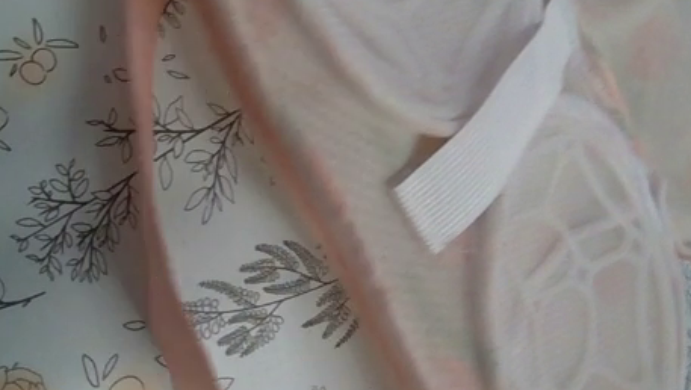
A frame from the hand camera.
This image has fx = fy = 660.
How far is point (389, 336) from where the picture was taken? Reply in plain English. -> Its depth is about 19.4 centimeters.
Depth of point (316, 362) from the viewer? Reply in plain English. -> Point (316, 362) sits about 17.9 centimeters away.
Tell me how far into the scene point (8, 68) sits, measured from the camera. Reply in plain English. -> 12.5 centimeters or so.
